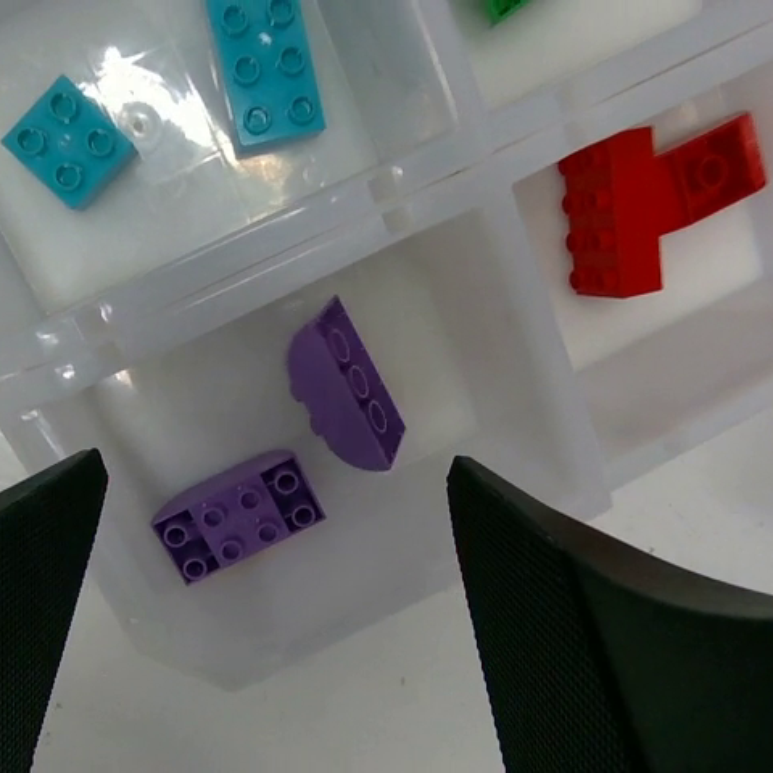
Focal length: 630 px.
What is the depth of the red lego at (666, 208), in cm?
25.1
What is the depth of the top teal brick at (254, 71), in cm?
21.2
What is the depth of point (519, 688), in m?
0.10
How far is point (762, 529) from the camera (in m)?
0.33
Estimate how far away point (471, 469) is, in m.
0.14
